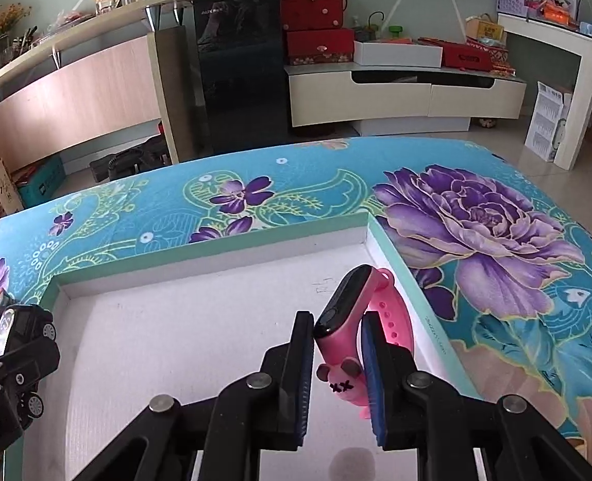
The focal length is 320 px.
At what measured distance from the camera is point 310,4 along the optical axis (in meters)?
1.11

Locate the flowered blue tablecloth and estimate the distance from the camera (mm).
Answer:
(516,236), 241 mm

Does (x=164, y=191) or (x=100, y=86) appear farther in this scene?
(x=100, y=86)

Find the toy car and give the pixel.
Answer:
(23, 329)

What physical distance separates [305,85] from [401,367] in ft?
4.17

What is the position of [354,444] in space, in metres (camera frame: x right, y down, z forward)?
(0.028, 0.109, 0.141)

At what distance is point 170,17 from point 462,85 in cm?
145.7

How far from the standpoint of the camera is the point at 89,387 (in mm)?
176

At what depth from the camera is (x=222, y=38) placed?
97.0cm

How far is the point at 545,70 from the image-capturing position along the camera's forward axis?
1.42 metres

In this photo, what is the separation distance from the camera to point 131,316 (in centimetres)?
22.3

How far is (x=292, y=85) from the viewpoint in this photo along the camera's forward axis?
1159 mm

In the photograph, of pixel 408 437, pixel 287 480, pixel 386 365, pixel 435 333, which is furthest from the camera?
pixel 435 333

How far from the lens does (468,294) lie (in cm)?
20.6

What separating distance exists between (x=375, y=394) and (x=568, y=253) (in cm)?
27.3

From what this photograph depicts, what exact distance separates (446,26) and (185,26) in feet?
4.56

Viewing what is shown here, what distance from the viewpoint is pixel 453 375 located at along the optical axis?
143mm

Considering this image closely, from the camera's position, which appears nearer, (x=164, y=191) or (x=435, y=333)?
(x=435, y=333)

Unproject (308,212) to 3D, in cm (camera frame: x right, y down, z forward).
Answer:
(1.2, -2.6, 29.8)
